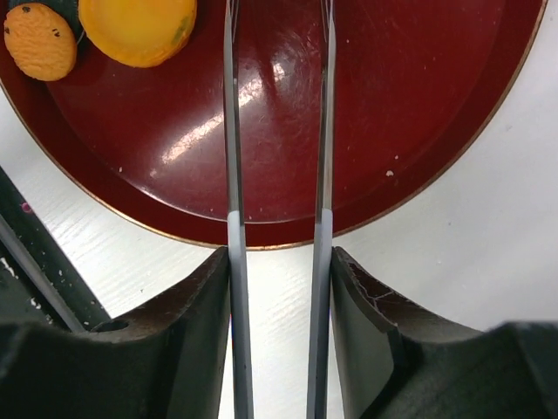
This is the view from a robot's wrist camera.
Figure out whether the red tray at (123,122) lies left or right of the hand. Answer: left
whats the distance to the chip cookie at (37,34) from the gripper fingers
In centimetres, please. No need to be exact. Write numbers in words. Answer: nineteen centimetres
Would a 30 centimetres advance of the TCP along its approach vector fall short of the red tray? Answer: no
